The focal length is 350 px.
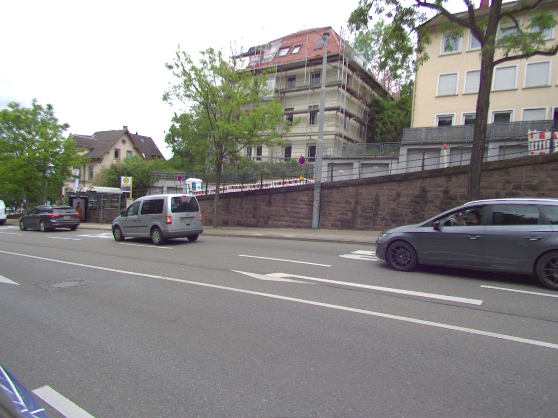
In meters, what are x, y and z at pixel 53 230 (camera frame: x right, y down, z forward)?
(-12.41, 1.12, 19.39)

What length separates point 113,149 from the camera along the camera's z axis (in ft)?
180

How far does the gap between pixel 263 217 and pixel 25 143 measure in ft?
78.7

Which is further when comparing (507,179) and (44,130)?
(44,130)

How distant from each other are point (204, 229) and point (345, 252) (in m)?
5.54

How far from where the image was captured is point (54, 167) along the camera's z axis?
100 ft

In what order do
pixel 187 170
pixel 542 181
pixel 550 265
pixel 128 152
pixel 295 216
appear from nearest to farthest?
pixel 550 265
pixel 542 181
pixel 295 216
pixel 187 170
pixel 128 152

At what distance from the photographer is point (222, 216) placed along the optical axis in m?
21.2

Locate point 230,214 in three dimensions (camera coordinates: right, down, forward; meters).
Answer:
(-2.89, 0.33, 20.80)

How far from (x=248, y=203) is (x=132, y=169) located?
76.4 feet

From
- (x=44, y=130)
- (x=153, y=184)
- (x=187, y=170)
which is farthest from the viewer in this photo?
(x=187, y=170)

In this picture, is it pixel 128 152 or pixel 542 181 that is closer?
pixel 542 181

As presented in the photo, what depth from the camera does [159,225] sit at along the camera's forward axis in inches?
486

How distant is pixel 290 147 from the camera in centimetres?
3267

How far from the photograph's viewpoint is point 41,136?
95.8ft

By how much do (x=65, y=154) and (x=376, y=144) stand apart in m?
29.2

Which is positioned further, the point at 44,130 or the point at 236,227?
the point at 44,130

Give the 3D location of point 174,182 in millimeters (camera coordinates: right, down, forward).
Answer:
(-10996, -2777, 36933)

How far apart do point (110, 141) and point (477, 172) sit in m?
56.3

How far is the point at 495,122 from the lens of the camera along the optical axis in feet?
67.6

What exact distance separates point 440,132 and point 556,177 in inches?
458

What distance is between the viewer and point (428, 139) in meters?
23.0

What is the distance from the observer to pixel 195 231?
41.0 ft
